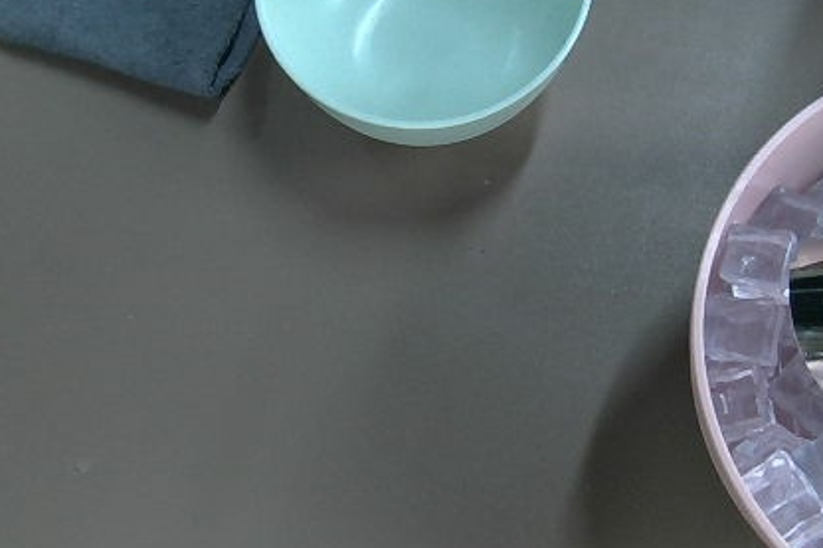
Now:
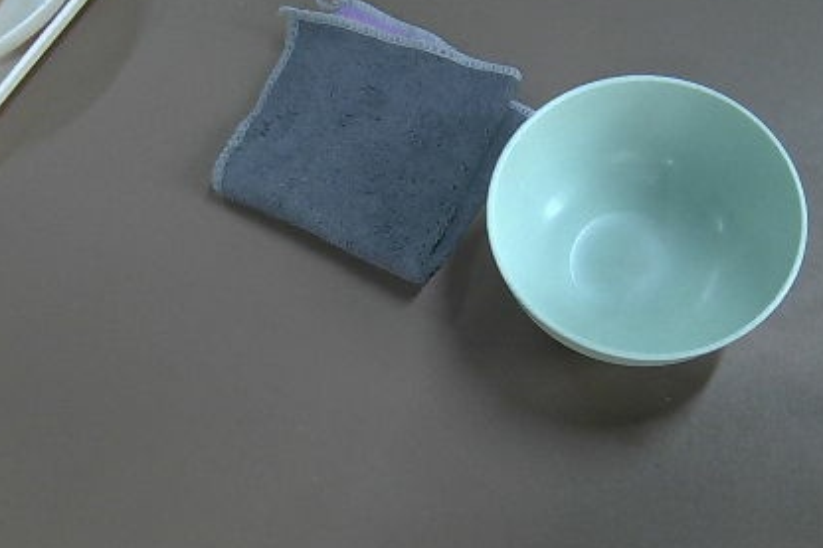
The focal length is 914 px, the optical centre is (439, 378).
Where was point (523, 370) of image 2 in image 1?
[334, 175]
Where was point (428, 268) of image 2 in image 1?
[218, 80]
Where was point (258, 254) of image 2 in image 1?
[40, 94]
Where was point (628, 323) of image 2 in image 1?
[434, 106]
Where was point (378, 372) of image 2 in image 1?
[183, 199]
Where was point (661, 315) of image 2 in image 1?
[468, 93]
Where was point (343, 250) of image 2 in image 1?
[130, 76]
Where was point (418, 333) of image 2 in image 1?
[220, 152]
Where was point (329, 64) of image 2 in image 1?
out of view
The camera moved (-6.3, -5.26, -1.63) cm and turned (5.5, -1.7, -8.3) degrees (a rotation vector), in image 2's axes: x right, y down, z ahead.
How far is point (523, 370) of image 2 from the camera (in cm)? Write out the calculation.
Match in image 1: (334, 175)
Lens distortion: small
Without the rotation = (334, 175) rotated by (-5.5, 1.7, 8.3) degrees = (386, 255)
Shift in x = 386 - 523 = -137 px
Pixels from centre = 386 - 439 = -53 px
Depth = (focal length · move right - pixels from centre · move ahead) / shift = (914 · (-6.3) - (-53) · (-1.63)) / (-137) = (-5758.2 - 86.39) / (-137) = -5844.59 / (-137) = 42.7 cm
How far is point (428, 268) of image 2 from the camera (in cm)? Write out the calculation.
Match in image 1: (218, 80)
Lens distortion: small
Without the rotation = (218, 80) rotated by (-5.5, 1.7, 8.3) degrees = (290, 150)
Shift in x = 290 - 428 = -138 px
Pixels from centre = 290 - 439 = -149 px
Depth = (focal length · move right - pixels from centre · move ahead) / shift = (914 · (-6.3) - (-149) · (-1.63)) / (-138) = (-5758.2 - 242.87) / (-138) = -6001.07 / (-138) = 43.5 cm
